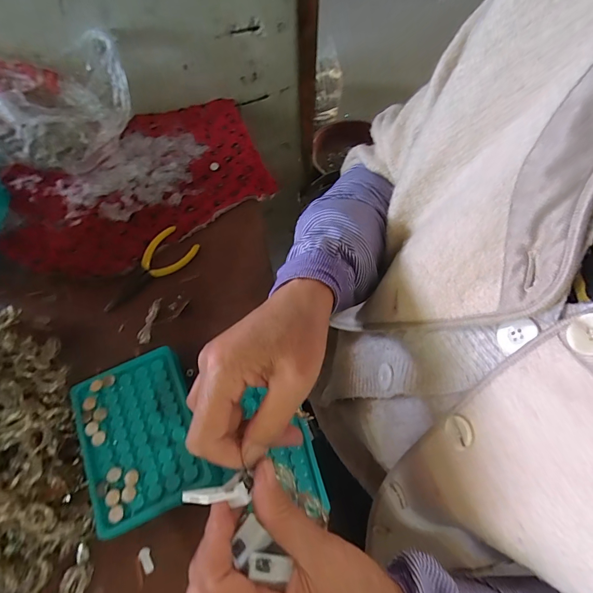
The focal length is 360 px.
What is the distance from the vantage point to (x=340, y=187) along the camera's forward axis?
14.14 inches

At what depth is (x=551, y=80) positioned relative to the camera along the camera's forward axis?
20.0 centimetres

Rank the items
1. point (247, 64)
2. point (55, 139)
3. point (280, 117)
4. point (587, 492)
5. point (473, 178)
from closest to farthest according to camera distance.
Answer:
point (587, 492) < point (473, 178) < point (55, 139) < point (247, 64) < point (280, 117)

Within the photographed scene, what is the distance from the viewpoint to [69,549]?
284 millimetres

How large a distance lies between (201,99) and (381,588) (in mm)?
634

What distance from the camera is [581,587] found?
0.638 feet

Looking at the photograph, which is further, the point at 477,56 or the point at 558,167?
the point at 477,56

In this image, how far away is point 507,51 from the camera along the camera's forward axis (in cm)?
21.2

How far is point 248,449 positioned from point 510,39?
0.955ft

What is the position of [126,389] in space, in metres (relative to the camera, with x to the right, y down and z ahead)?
(-0.159, 0.087, 0.333)

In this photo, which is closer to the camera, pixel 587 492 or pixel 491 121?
pixel 587 492

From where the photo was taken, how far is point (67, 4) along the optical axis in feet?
1.424

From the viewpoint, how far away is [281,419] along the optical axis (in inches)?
8.60

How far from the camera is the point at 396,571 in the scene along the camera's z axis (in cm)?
23.8

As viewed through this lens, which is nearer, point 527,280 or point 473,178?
point 527,280

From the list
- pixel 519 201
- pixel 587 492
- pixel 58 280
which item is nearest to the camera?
pixel 587 492

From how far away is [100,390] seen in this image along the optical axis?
328 mm

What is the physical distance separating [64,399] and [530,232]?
411 millimetres

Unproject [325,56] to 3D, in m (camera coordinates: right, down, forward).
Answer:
(0.143, -1.192, 1.768)

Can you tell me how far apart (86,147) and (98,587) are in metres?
0.500

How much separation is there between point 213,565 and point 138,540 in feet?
0.549

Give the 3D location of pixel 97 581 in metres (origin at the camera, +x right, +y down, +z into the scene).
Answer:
(-0.161, 0.231, 0.288)

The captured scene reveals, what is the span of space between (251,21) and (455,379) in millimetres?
527
